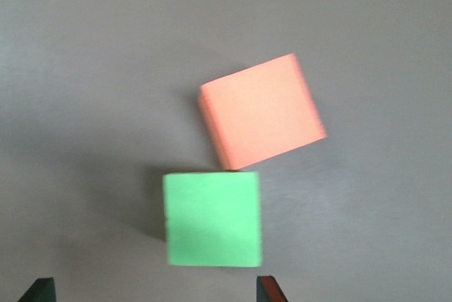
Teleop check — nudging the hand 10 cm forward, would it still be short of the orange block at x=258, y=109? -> No
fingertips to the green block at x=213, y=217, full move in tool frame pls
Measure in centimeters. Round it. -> 3 cm to the right, 2 cm up, 5 cm forward
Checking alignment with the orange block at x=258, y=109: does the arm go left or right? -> Right
